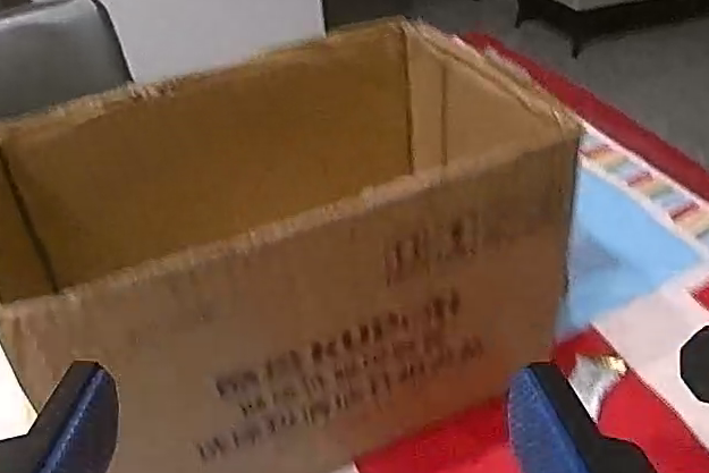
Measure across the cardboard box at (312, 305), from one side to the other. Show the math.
True size ≈ 19.9 cm
Edge pixels: (232, 68), (362, 451)
Size in pixels = √((362 - 232)² + (451 - 68)²) = 404 px
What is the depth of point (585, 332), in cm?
36.9
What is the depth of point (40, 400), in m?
0.223
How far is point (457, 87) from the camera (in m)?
0.350
